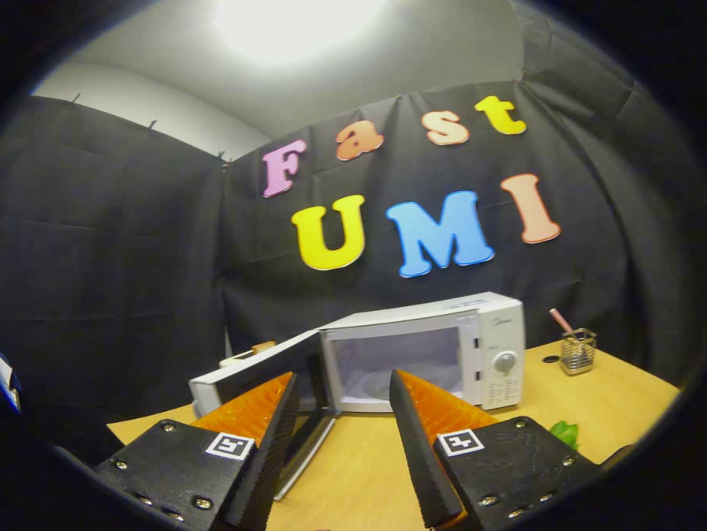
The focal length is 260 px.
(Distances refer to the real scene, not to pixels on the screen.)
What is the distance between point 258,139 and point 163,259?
197.8cm

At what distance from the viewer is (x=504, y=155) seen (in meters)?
0.779

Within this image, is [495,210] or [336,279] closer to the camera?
[495,210]

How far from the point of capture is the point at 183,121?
1.357m

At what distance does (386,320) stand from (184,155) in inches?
53.48

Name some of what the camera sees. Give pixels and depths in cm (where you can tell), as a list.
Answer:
- white microwave (455, 349)
- small dark disc (550, 359): 49.4 cm
- wooden table (361, 468)

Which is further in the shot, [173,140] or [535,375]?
[173,140]

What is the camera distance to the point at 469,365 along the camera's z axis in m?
0.377

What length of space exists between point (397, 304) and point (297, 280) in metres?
0.407

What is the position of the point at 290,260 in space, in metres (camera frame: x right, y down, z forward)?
(-0.255, -0.023, 1.024)

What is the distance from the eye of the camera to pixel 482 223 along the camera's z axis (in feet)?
2.561

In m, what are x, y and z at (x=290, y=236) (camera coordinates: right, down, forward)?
(-0.260, -0.140, 1.043)

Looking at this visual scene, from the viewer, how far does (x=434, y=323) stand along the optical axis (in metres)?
0.410

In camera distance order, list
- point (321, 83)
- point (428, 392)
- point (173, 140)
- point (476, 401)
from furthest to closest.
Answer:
point (321, 83)
point (173, 140)
point (476, 401)
point (428, 392)

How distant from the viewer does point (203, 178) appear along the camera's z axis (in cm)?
113.6

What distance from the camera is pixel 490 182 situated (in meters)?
0.788

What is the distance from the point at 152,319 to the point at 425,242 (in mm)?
1063

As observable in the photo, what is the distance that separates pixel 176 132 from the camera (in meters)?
1.307
